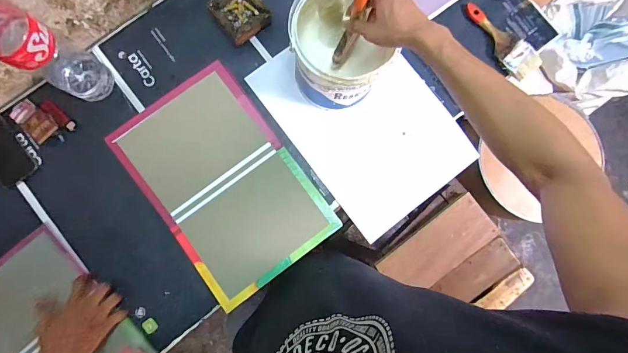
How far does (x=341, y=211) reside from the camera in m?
0.734

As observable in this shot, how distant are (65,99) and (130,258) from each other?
0.367 m

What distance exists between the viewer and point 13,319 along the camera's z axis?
687 mm

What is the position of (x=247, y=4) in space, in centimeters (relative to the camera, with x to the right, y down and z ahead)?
(-14.7, -38.0, 72.6)

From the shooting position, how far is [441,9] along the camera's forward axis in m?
0.764

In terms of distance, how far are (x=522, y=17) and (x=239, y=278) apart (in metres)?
0.912

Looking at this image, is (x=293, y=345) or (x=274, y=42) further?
(x=274, y=42)

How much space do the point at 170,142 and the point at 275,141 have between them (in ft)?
0.876

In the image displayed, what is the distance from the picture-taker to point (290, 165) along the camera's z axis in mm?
581

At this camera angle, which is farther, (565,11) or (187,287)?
(565,11)

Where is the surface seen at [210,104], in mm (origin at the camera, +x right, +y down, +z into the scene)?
(-237, -163, 754)

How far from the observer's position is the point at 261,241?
827 millimetres

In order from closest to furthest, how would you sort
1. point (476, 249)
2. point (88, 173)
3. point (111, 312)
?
point (111, 312), point (88, 173), point (476, 249)

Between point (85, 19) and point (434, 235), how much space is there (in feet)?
3.144

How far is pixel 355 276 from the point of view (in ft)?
1.947

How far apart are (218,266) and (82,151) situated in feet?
1.297

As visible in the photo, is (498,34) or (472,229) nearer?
(498,34)

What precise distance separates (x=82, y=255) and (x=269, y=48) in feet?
1.968

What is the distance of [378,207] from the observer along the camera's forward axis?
76.4 centimetres

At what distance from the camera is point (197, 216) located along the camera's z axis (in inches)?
31.33

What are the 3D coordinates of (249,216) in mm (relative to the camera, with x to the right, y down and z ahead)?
(-161, 99, 829)

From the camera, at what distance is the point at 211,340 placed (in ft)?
4.837

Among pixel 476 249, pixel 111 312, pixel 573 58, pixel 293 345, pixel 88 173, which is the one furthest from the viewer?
pixel 573 58
